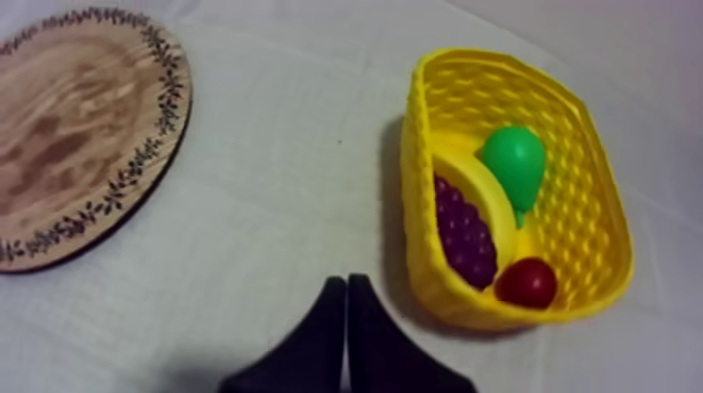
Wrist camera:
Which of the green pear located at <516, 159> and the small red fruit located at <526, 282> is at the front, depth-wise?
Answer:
small red fruit
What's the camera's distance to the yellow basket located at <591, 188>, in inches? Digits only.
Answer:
12.1
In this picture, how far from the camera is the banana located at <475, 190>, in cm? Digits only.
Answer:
32.9
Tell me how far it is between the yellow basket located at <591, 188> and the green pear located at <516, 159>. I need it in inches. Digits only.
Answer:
2.8
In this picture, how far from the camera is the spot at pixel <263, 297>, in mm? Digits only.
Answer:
277
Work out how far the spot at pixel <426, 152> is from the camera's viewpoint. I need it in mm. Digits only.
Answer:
243
